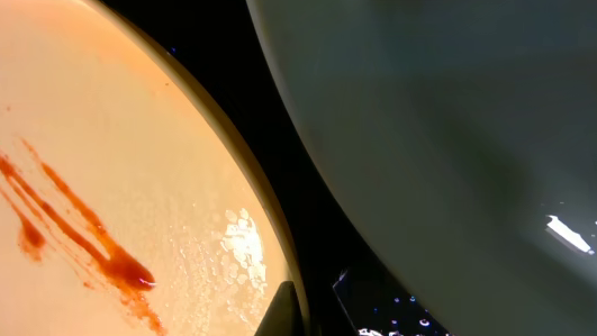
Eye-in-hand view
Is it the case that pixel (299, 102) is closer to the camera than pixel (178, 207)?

yes

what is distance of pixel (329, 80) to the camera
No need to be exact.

7 cm

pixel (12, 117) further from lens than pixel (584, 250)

yes

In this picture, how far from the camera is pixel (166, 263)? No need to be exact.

11 cm

